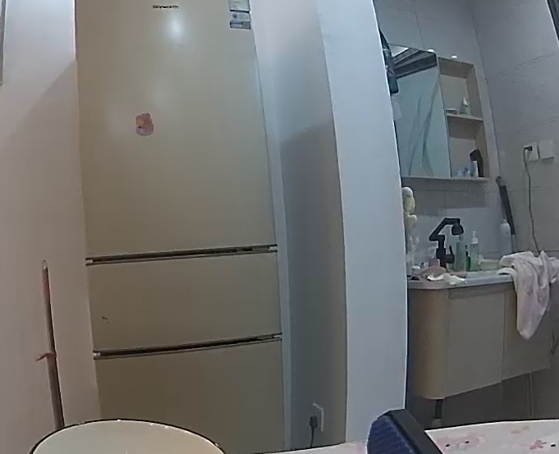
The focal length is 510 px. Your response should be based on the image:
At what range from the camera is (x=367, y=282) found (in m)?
1.587

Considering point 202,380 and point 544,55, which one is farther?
point 544,55

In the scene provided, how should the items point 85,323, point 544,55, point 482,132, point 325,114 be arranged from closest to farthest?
1. point 85,323
2. point 325,114
3. point 544,55
4. point 482,132

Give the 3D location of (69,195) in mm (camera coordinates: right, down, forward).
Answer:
(-729, -117, 1658)

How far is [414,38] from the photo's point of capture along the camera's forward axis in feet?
7.651

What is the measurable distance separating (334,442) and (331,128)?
103.7 centimetres

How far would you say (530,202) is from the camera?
2245 millimetres

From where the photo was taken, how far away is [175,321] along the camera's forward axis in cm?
128.6

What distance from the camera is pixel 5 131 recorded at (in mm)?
1594

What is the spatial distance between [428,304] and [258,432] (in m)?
0.746

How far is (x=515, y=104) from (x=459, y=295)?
1.178m

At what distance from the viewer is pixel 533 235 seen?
7.319ft

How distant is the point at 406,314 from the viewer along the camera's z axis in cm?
164.0

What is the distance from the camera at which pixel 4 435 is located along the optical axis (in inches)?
58.25

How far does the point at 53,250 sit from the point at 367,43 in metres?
1.309

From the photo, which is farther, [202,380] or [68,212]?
[68,212]

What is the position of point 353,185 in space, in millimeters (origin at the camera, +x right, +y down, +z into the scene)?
(237, -130, 1591)

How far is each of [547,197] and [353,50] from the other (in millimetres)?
1216

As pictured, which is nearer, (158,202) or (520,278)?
(158,202)

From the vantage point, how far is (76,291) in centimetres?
147.7

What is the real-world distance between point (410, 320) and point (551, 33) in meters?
1.522

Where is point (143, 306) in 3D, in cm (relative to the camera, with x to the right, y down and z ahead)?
(-34.9, 20.6, 125.8)

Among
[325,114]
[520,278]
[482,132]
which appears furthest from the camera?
[482,132]
